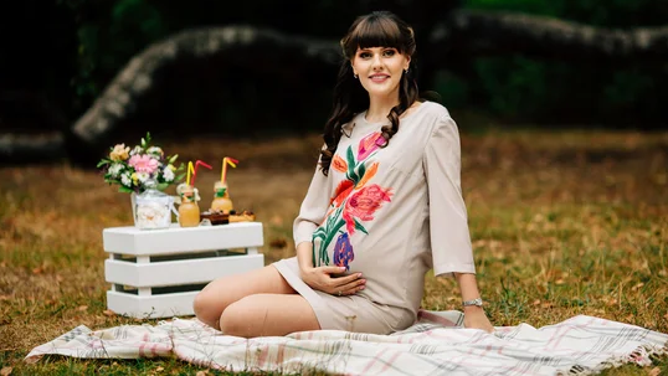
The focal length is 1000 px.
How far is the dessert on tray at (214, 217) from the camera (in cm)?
538.3
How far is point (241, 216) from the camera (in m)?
5.445
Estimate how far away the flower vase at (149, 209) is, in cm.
525.4
